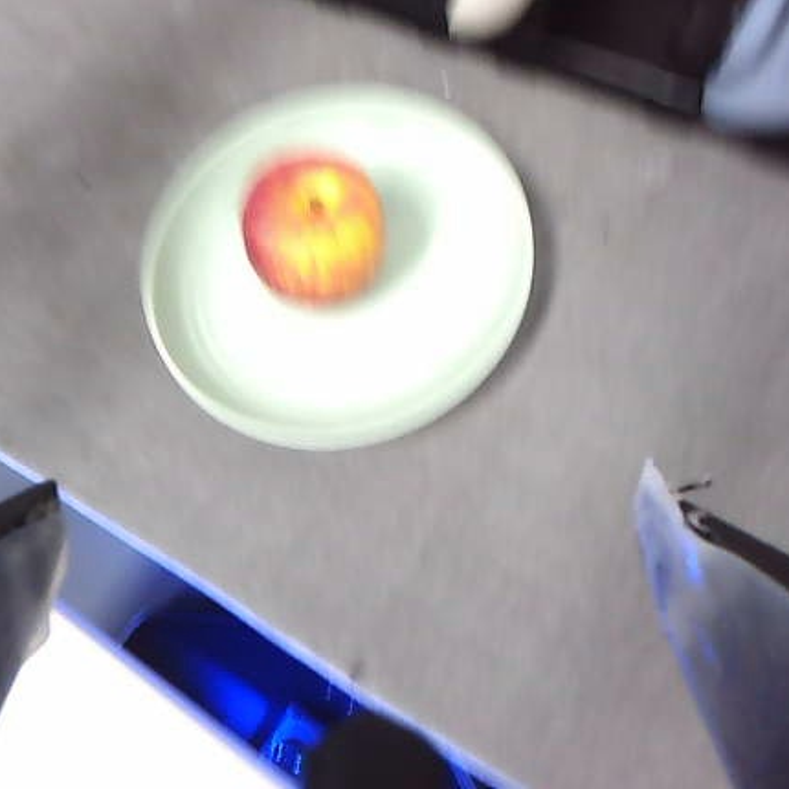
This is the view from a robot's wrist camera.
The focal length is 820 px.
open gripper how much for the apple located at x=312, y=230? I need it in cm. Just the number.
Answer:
6.6
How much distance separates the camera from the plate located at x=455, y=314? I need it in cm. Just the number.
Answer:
41.4
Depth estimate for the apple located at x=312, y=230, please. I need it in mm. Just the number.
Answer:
375
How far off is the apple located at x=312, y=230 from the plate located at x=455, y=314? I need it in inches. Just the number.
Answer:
3.5
